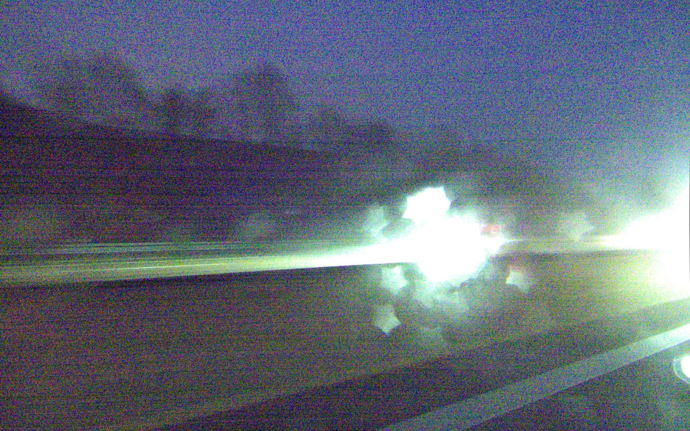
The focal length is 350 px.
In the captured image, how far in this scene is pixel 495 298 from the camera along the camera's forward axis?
4.68 metres

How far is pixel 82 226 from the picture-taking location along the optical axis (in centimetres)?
2447

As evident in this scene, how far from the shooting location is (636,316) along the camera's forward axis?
5.63 metres

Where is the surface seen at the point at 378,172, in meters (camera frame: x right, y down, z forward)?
(4.11, -5.76, 46.64)

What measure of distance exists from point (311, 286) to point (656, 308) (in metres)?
6.48

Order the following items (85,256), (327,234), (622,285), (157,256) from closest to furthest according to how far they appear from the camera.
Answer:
1. (622,285)
2. (157,256)
3. (85,256)
4. (327,234)

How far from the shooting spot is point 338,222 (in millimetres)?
35732

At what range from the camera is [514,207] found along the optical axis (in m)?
44.1

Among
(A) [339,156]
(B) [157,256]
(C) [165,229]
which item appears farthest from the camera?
(A) [339,156]

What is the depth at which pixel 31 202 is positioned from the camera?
2512 cm

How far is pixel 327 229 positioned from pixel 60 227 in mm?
20142

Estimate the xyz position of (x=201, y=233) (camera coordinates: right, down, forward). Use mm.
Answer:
(-11474, 1173, 27733)

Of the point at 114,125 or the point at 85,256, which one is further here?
the point at 114,125

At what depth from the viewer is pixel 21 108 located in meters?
30.9

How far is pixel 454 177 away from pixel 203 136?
127ft

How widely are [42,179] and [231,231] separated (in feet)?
48.1

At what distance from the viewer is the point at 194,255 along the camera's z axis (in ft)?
67.4

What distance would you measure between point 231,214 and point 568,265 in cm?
2909

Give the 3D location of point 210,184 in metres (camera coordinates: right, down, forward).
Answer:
(-13.39, -3.17, 34.40)

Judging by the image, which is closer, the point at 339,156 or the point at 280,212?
the point at 280,212

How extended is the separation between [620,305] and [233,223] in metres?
28.1

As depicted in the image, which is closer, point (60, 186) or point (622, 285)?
point (622, 285)

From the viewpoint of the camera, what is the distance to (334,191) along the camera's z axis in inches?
1562
